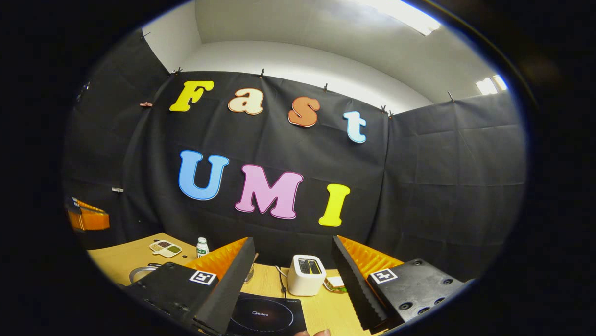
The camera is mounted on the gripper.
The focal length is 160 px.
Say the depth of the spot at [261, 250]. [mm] 856 millimetres
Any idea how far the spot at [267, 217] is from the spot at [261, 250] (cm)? 26.5 centimetres
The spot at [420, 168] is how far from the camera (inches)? 33.4 inches
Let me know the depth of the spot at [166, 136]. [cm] 78.2 centimetres
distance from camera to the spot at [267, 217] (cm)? 90.5 centimetres
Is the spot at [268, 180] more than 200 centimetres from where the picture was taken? Nope
